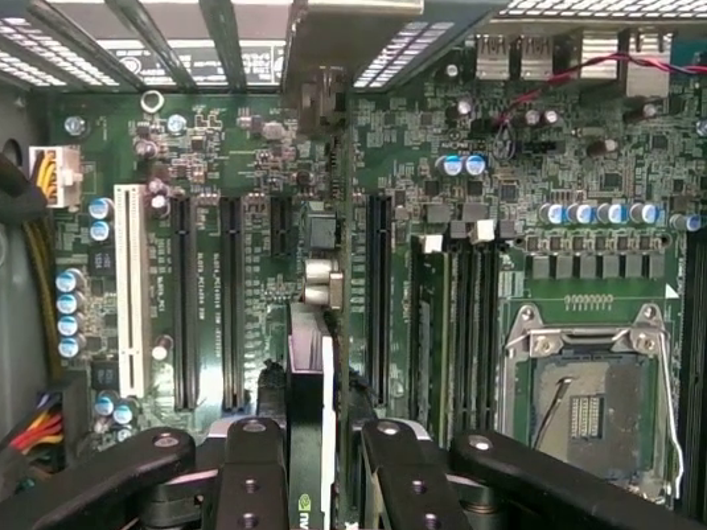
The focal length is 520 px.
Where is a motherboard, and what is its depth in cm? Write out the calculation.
Position in the image: (504, 258)
Opposite edges: (57, 263), (684, 291)
Size in pixels = sqrt((684 - 57)^2 + (291 - 263)^2) = 628 px
True size: about 27.5 cm
Depth = focal length * true size / size in pixels = 520 * 27.5 / 628 = 22.8 cm
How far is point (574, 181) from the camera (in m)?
0.23
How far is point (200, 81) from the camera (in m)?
0.20
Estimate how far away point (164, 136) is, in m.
0.22
